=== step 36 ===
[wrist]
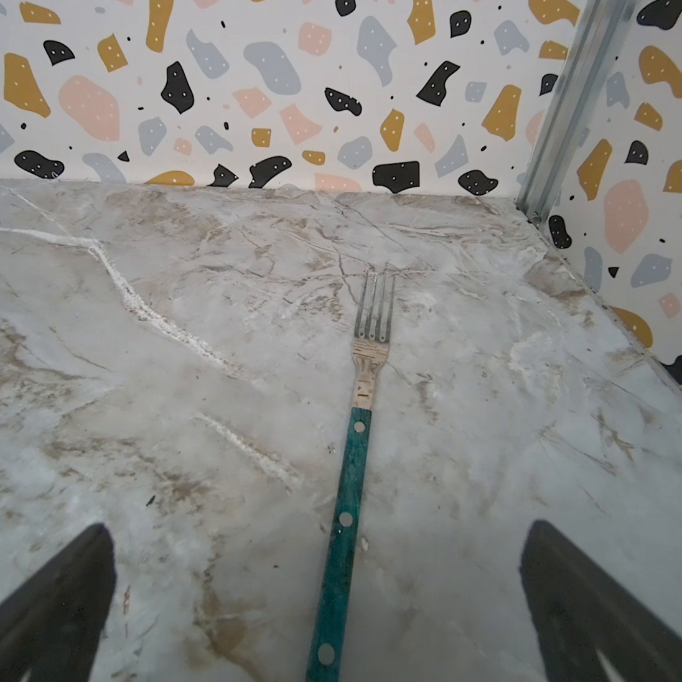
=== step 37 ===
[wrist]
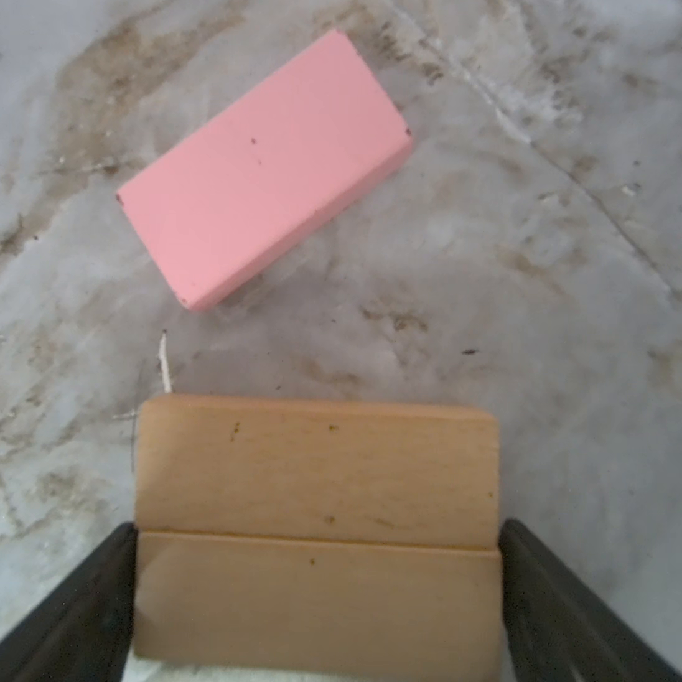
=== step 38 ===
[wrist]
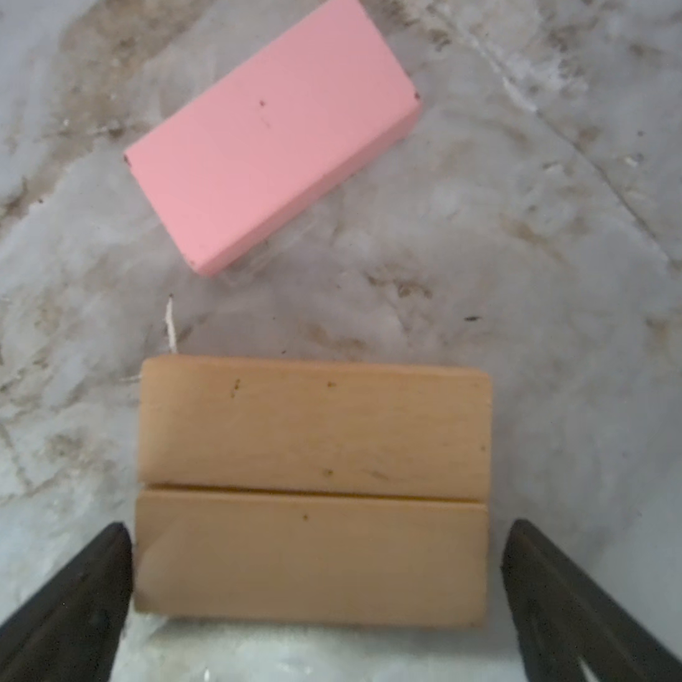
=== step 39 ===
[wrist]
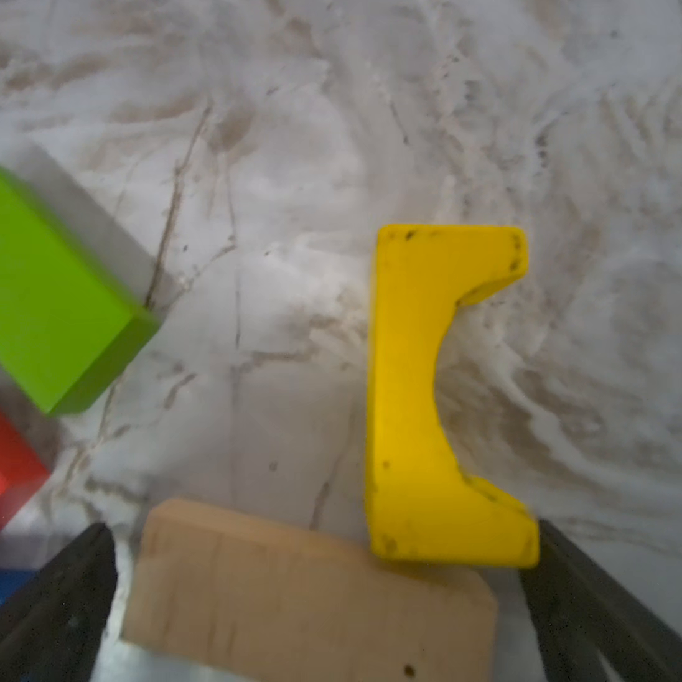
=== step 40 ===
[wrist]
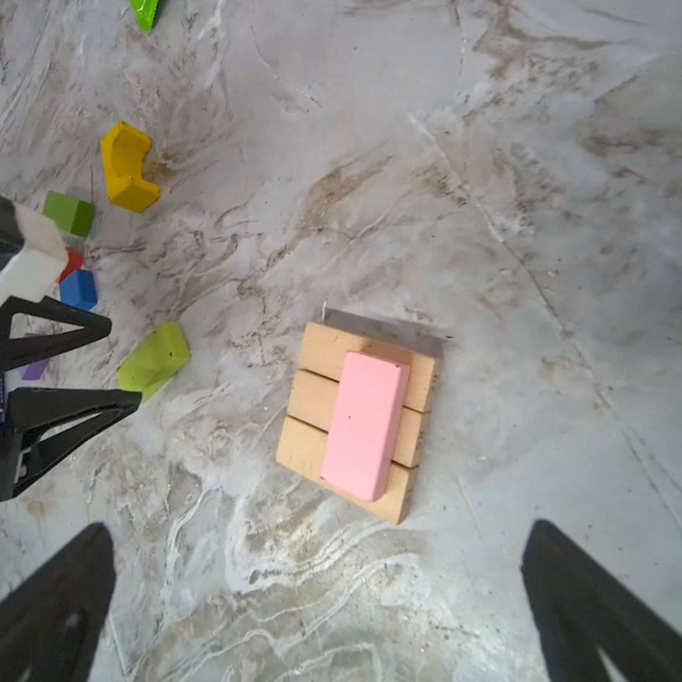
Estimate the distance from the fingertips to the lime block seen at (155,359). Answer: The fingertips are 233 millimeters from the lime block seen at (155,359).
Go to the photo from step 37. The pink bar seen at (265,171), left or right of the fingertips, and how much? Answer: It comes to 10 millimeters to the left.
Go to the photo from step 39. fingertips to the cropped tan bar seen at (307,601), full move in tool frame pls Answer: It needs 2 millimeters to the left, 4 millimeters down and 9 millimeters back.
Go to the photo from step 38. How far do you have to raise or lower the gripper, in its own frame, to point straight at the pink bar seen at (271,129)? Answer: Around 78 millimeters up, I think.
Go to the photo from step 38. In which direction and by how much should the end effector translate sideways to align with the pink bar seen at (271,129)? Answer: It comes to 9 millimeters to the left.
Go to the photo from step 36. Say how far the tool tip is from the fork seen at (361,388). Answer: 156 millimeters away.
